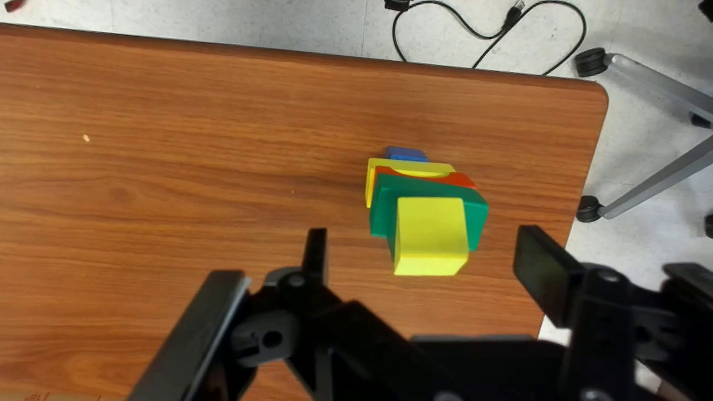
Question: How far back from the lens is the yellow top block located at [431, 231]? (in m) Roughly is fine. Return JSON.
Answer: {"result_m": 0.17}

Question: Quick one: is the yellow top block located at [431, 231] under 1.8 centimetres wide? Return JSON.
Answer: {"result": false}

